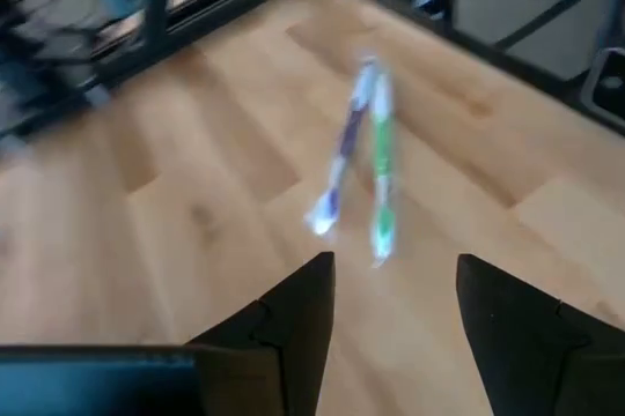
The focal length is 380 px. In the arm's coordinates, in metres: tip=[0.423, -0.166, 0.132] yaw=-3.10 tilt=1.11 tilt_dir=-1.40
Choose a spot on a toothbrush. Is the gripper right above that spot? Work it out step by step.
Toothbrush: at (324, 214)
Going straight down, the gripper lands at: (436, 392)
Offset right in the picture: about -0.057 m
Offset up in the picture: about 0.106 m
Picture right, in the arm's axes = (cos(yaw), sin(yaw)) = (cos(-3.10), sin(-3.10)) = (-0.999, -0.042)
Picture up, in the arm's axes = (-sin(yaw), cos(yaw)) = (0.042, -0.999)
Move = offset right * picture right + offset up * picture up = -0.057 * (-0.999, -0.042) + 0.106 * (0.042, -0.999) = (0.061, -0.104) m
Target = tip + move = (0.423, -0.166) + (0.061, -0.104) = (0.484, -0.270) m
Length of the move = sqrt(0.061^2 + (-0.104)^2) = 0.121 m
Lined up (within 0.02 m)? 0.121 >= 0.02, so no
